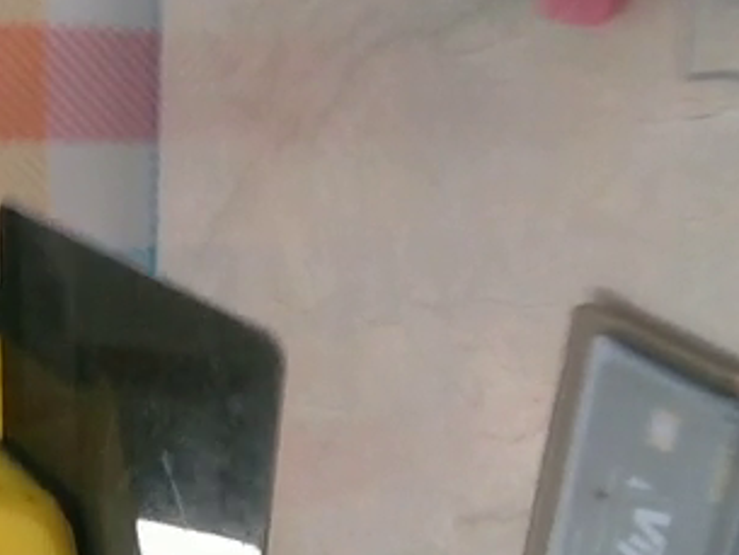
From the camera's point of view, which is nearer: the spot at pixel (272, 139) or the spot at pixel (367, 275)? Return JSON. Answer: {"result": "spot at pixel (367, 275)"}
Which is the more faraway one, the spot at pixel (1, 122) or the spot at pixel (393, 13)? Return JSON. Answer: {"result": "spot at pixel (1, 122)"}
depth of the spot at pixel (514, 473)
In cm, please. Return JSON. Answer: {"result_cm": 34.2}
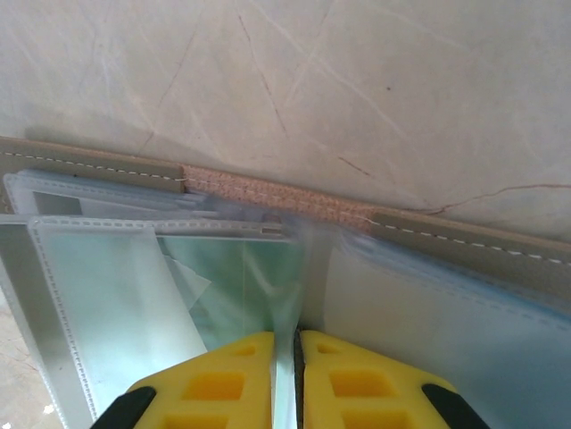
From the camera's point of view, which is nearer: the spot at pixel (479, 253) or the spot at pixel (235, 327)? Return JSON. Answer: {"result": "spot at pixel (479, 253)"}
Which is the more faraway one, the spot at pixel (81, 140) or the spot at pixel (460, 222)? Return JSON. Answer: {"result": "spot at pixel (81, 140)"}
depth of the spot at pixel (96, 174)
In cm, please. Return JSON. Answer: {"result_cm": 8.6}
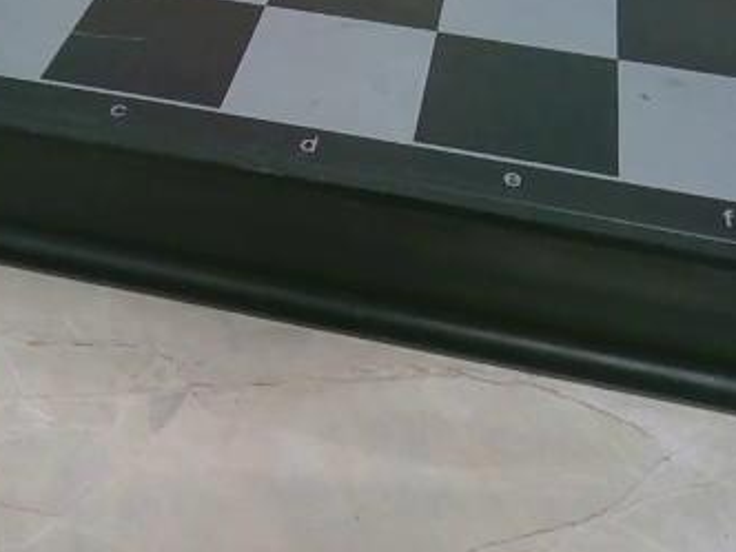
depth of the spot at pixel (666, 251)
In cm, please. Return JSON. Answer: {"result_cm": 16.6}
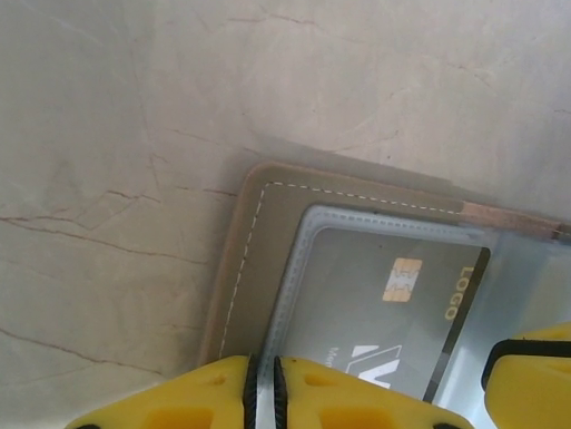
depth of the spot at pixel (430, 222)
In cm, please. Return JSON. Answer: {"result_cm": 10.6}
